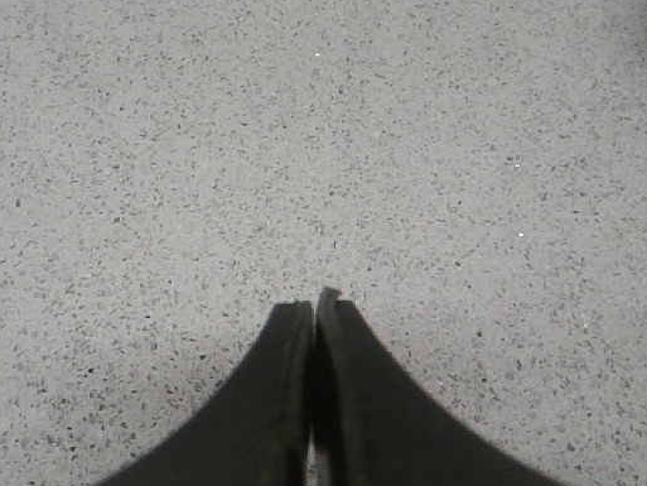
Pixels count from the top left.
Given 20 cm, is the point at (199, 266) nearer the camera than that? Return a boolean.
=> False
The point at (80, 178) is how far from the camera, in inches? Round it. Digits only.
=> 12
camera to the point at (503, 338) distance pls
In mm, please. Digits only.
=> 273
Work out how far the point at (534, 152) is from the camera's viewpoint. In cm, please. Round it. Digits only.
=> 31
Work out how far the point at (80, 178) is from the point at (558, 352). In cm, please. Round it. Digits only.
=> 23
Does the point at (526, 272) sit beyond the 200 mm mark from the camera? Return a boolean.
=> True
